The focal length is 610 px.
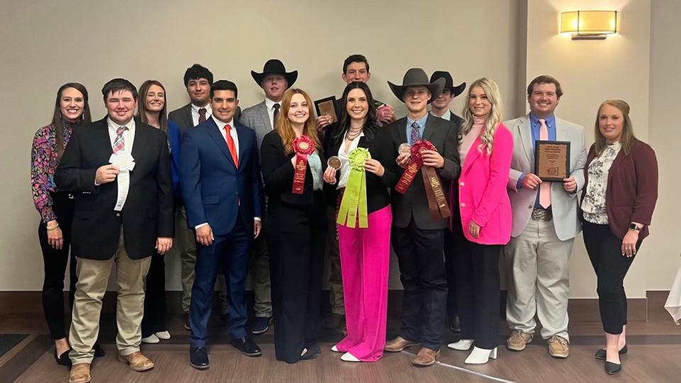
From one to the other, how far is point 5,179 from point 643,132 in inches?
188

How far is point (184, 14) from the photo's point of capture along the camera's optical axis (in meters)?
4.68

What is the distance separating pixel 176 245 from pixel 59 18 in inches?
75.7

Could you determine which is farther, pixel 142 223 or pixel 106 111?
pixel 106 111

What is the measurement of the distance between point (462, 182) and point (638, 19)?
206 centimetres

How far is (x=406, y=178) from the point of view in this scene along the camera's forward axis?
11.2 feet

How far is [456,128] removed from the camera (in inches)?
143

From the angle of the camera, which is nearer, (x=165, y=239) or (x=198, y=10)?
(x=165, y=239)

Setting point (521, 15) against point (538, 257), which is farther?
point (521, 15)

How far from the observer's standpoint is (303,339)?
12.2 feet

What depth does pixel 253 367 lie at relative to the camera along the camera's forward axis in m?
3.58

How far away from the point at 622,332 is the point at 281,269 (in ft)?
6.83

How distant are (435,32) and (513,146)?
1.53m

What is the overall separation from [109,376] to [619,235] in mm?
3001

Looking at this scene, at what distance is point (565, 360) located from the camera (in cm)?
370

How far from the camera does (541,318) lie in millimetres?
3885

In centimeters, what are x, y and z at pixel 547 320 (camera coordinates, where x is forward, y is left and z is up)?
(386, -130, -81)

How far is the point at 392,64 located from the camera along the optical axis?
4.74 m

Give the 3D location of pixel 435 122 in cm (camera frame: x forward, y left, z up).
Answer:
(358, -56, 40)

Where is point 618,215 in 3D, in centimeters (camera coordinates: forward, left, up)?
(352, -160, -14)

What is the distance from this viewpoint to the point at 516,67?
4730mm
